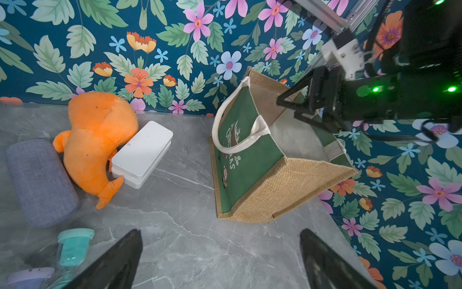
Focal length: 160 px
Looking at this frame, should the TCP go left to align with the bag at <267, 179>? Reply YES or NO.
NO.
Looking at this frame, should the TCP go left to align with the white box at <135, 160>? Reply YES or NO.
YES.
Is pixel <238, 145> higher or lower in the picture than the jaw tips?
Higher.
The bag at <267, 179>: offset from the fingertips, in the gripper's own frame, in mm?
Right 71 millimetres, down 77 millimetres, forward 149 millimetres.
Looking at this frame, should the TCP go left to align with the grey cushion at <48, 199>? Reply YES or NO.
YES.
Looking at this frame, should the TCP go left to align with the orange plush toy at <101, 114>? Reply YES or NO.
YES.
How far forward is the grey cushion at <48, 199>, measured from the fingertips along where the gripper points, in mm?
124 millimetres.
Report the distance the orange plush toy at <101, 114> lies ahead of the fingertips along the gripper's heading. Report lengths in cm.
24.1 centimetres.
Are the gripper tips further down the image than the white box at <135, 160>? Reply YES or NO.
YES.
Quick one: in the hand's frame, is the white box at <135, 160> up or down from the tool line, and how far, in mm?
Down 86 millimetres.
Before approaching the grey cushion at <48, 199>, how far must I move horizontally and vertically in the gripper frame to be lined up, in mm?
Left 268 millimetres, down 94 millimetres.
